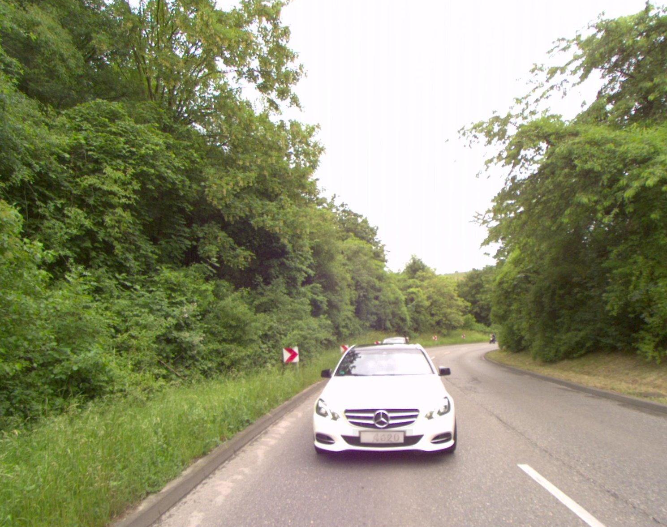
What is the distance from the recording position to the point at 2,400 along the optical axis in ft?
19.1

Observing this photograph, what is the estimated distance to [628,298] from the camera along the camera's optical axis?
10766 mm

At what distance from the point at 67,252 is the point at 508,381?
13142 mm

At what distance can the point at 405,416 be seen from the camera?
4540 millimetres

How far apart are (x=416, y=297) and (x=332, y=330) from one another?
91.0ft

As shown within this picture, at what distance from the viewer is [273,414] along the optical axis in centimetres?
792

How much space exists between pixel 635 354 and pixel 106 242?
15.6 metres

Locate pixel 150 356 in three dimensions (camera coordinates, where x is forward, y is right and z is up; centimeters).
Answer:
(885, -393, -203)

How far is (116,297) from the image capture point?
944 centimetres

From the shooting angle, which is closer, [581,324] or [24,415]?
[24,415]

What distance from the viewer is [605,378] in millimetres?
11677

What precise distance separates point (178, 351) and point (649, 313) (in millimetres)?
11995

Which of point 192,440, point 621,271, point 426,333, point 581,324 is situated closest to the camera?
point 192,440

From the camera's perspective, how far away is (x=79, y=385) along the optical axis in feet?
21.9

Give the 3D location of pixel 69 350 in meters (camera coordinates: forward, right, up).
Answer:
(7.54, -4.76, -1.61)

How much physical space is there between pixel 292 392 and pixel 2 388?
21.7 ft

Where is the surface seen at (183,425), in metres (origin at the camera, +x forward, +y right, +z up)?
(4.84, -1.84, -1.98)

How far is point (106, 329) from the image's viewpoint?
7.30m

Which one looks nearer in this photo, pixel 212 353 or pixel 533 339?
pixel 212 353

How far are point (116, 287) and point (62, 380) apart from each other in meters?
4.42

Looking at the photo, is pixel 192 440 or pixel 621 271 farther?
pixel 621 271

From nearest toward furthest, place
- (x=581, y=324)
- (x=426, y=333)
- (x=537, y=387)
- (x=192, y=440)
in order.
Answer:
1. (x=192, y=440)
2. (x=537, y=387)
3. (x=581, y=324)
4. (x=426, y=333)

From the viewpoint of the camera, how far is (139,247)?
35.0ft
